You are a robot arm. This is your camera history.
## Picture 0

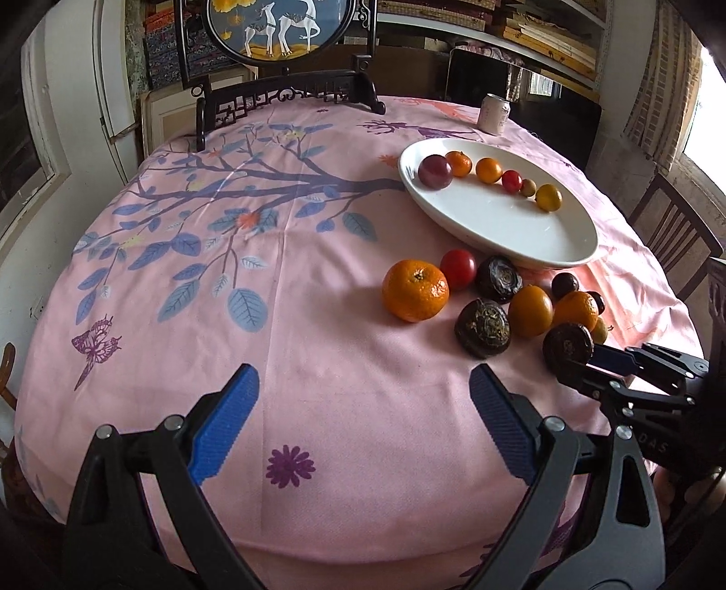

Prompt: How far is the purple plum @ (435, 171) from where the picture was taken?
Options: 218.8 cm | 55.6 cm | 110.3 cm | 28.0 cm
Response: 28.0 cm

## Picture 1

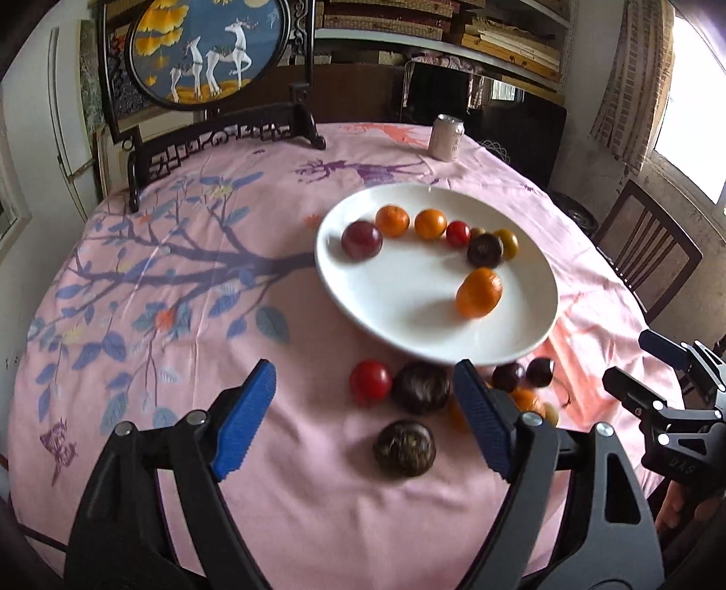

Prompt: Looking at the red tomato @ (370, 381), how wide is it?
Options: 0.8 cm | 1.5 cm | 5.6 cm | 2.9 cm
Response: 2.9 cm

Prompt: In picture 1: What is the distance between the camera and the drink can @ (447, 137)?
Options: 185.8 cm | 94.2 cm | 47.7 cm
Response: 47.7 cm

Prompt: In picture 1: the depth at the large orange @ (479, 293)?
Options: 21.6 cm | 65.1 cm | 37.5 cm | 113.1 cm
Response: 21.6 cm

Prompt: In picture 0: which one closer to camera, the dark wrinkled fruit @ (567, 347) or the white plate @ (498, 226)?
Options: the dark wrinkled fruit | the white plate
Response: the dark wrinkled fruit

